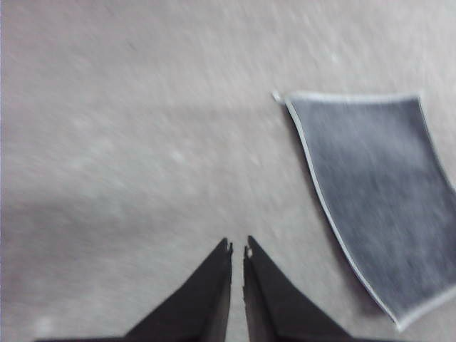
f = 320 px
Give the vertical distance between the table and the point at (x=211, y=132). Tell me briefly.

Its height is 0.000 m.

